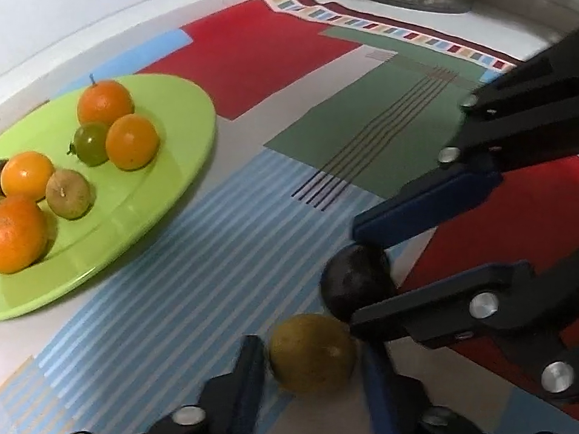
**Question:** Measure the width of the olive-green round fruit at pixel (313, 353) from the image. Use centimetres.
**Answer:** Around 2.7 cm across.

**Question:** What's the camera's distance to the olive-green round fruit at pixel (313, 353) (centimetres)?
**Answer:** Approximately 10.4 cm.

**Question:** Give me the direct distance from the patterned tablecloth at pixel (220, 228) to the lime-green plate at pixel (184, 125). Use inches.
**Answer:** My estimate is 3.1 in.

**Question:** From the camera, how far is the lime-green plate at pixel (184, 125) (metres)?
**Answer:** I'd say 0.200 m.

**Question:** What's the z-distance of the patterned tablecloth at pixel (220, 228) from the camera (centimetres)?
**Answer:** Depth: 16.8 cm.

